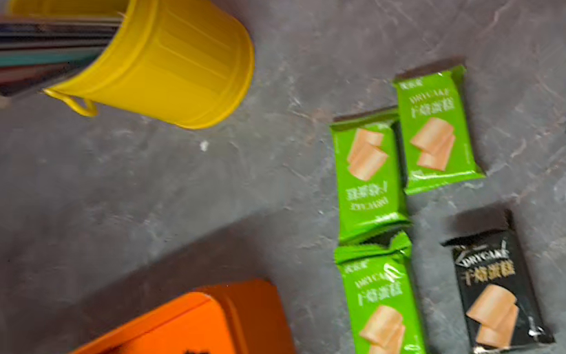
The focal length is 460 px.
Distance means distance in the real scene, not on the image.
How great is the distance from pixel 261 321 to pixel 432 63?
7.60 inches

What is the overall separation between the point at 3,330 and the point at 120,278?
112mm

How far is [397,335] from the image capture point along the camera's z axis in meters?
0.29

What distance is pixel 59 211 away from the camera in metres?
0.46

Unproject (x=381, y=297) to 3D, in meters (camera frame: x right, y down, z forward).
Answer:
(0.063, 0.070, 0.295)

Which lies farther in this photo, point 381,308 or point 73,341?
point 73,341

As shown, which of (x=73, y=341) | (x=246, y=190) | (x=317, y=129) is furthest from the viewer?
(x=73, y=341)

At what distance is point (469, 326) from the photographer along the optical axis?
26.4cm

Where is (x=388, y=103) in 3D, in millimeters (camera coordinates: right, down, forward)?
(75, -49, 322)

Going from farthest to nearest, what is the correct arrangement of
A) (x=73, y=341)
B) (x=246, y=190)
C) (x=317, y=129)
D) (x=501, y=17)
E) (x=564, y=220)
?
(x=73, y=341) → (x=246, y=190) → (x=317, y=129) → (x=501, y=17) → (x=564, y=220)

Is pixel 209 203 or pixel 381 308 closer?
pixel 381 308

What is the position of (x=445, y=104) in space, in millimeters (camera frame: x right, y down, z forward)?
(104, -44, 285)

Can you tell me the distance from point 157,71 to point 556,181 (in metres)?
0.26

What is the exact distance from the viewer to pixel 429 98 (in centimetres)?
29.1

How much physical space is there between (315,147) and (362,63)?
6.7 cm

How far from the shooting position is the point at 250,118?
37.7cm

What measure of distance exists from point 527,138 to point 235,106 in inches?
8.74

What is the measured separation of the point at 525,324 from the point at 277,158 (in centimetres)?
20.1

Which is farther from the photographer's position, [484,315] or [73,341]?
[73,341]

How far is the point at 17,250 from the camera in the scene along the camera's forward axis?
0.47 m

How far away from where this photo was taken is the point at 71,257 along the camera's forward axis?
17.40 inches

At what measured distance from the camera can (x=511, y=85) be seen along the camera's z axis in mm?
279

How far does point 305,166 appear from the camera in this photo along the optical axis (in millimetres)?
349
